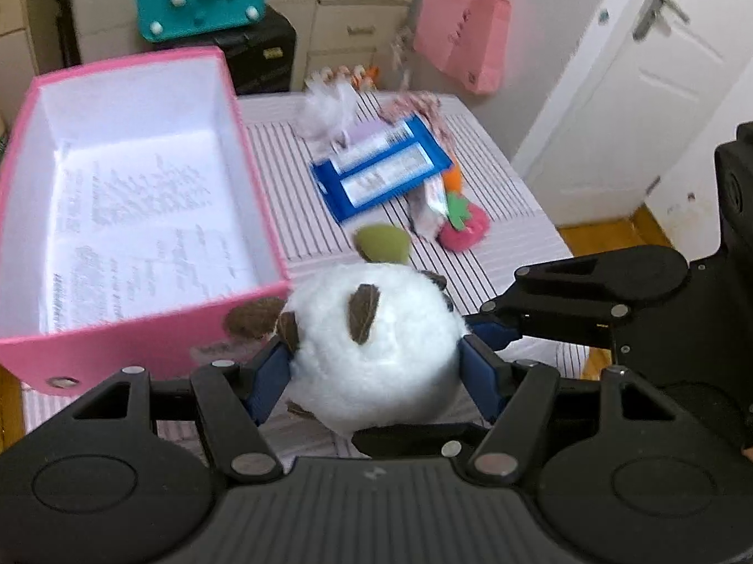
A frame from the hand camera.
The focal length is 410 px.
Input: How wide is the white plush animal at 372,335, so I know how far to open the claw? Report lengths in millimeters.
Output: Approximately 59 mm.
Input: Compute the depth of the pink box at 132,228 in camera coordinates. Report lengths in millimeters.
Output: Approximately 339 mm.
Input: What's the camera's distance to the white plush animal at 372,335? Report lengths in millimeters.
Output: Approximately 137 mm.
